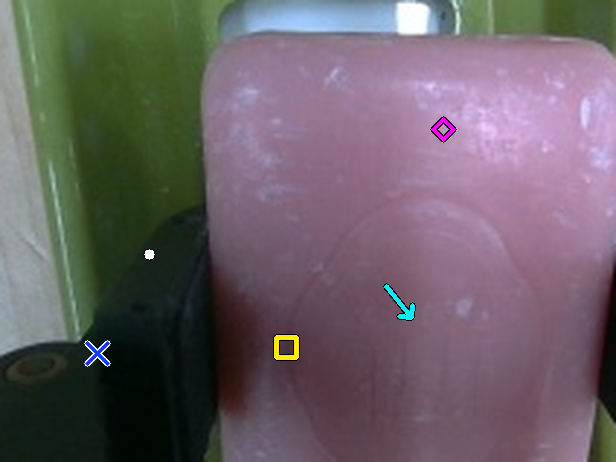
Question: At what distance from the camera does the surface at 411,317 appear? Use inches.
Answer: About 2.7 in

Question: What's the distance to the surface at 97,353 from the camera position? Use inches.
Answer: About 2.6 in

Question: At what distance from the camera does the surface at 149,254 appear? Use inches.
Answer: About 3.0 in

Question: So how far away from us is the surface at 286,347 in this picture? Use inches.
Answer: About 2.9 in

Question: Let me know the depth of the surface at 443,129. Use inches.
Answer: About 2.5 in

